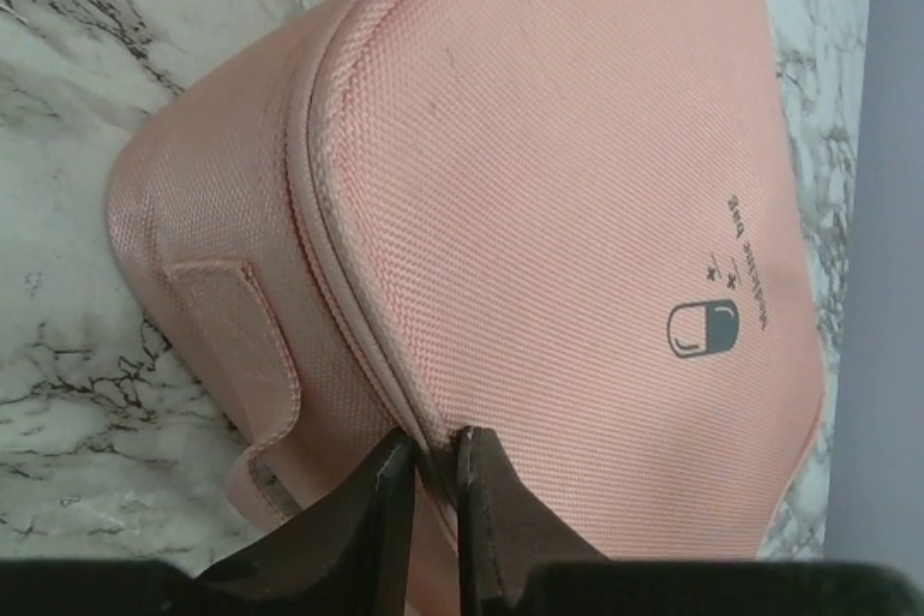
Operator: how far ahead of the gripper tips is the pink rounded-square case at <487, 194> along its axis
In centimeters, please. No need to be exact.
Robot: The pink rounded-square case at <487, 194>: 3 centimeters.
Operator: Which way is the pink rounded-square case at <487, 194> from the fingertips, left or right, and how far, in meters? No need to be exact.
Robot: Close to 0.01 meters right.
